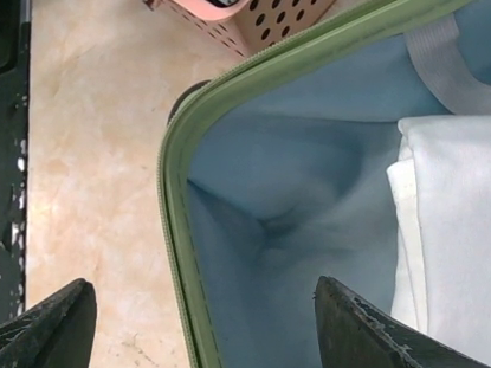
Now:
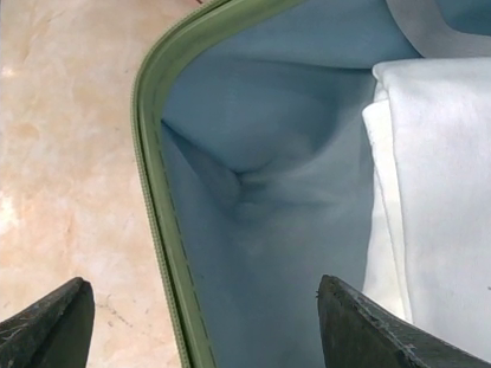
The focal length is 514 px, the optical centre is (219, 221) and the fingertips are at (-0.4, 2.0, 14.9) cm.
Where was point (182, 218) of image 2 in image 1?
[203, 261]
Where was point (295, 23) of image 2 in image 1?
[320, 83]
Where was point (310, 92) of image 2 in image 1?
[335, 143]
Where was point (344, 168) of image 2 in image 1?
[369, 215]
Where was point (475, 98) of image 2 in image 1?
out of view
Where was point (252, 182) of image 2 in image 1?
[276, 228]
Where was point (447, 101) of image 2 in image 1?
[473, 165]
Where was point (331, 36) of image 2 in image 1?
[356, 93]
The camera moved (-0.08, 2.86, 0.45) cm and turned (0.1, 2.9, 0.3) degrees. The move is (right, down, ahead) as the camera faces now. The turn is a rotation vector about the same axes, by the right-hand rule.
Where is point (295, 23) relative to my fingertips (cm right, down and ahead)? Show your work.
Same point in image 1: (320, 83)
Lens distortion: small
Corrected for the turn = (320, 83) rotated by (-0.1, -2.9, -0.3) degrees = (292, 85)
Parallax in y = 85 - 23 = 62 px
Pixels from centre = 85 - 221 = -136 px
Depth = (focal length * move down - pixels from centre * move ahead) / parallax = (514 * 2.86 - (-136) * 0.45) / 62 = (1470.04 - (-61.2)) / 62 = 1531.24 / 62 = 24.7 cm
Right of the camera = (x - centre x) * depth / focal length = (295 - 219) * 24.7 / 514 = 3.7 cm
Down from the camera = (y - centre y) * depth / focal length = (23 - 221) * 24.7 / 514 = -9.5 cm
From the fingertips = (right, down, depth) - fingertips = (3.7, -9.5, 24.7) - (-0.4, 2.0, 14.9) = (4.1, -11.5, 9.8) cm
Between the fingers? no
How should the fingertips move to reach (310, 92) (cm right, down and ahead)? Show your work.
Same point in image 1: (335, 143)
Lens distortion: small
Corrected for the turn = (335, 143) rotated by (-0.1, -2.9, -0.3) degrees = (308, 144)
Parallax in y = 144 - 92 = 52 px
Pixels from centre = 144 - 221 = -77 px
Depth = (focal length * move down - pixels from centre * move ahead) / parallax = (514 * 2.86 - (-77) * 0.45) / 52 = (1470.04 - (-34.65)) / 52 = 1504.69 / 52 = 28.9 cm
Right of the camera = (x - centre x) * depth / focal length = (310 - 219) * 28.9 / 514 = 5.1 cm
Down from the camera = (y - centre y) * depth / focal length = (92 - 221) * 28.9 / 514 = -7.3 cm
From the fingertips = (right, down, depth) - fingertips = (5.1, -7.3, 28.9) - (-0.4, 2.0, 14.9) = (5.5, -9.3, 14.0) cm
Between the fingers? no
